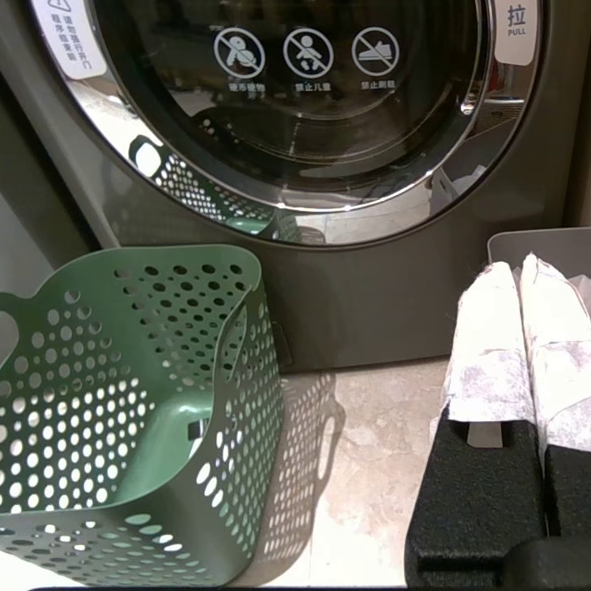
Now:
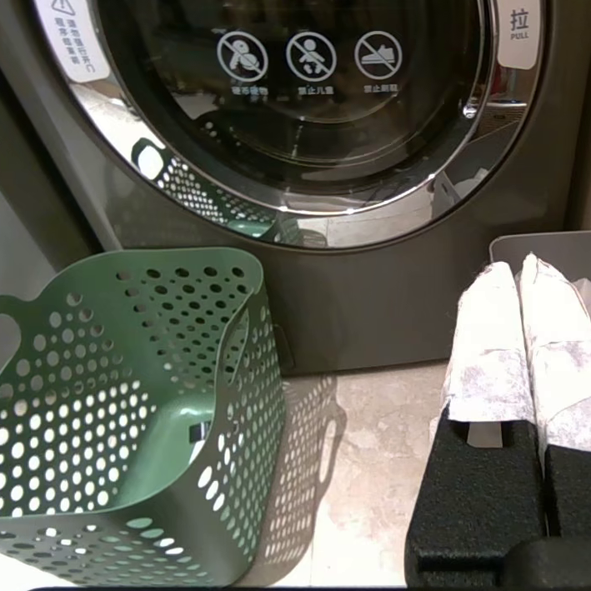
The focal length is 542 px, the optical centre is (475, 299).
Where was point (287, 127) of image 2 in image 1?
[285, 124]
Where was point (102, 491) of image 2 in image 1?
[101, 488]
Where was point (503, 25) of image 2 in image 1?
[500, 21]
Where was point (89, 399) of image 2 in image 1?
[88, 397]
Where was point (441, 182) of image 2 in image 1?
[439, 179]
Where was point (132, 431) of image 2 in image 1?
[131, 428]
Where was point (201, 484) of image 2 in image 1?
[199, 481]
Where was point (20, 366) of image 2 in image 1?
[18, 363]
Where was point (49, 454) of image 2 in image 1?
[48, 452]
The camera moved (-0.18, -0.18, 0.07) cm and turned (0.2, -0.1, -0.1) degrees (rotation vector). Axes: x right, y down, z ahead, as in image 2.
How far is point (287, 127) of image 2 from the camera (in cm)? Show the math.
Match in image 1: (285, 124)
Lens distortion: small
Without the rotation = (285, 124) rotated by (-0.2, 0.1, 0.1) degrees = (287, 126)
Disparity in y = 126 − 127 = -1 px, too small to triangulate
Depth by eye ≈ 65.0 cm
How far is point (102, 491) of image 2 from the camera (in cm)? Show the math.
Match in image 1: (101, 488)
Lens distortion: too large to triangulate
Depth by eye ≈ 74.7 cm
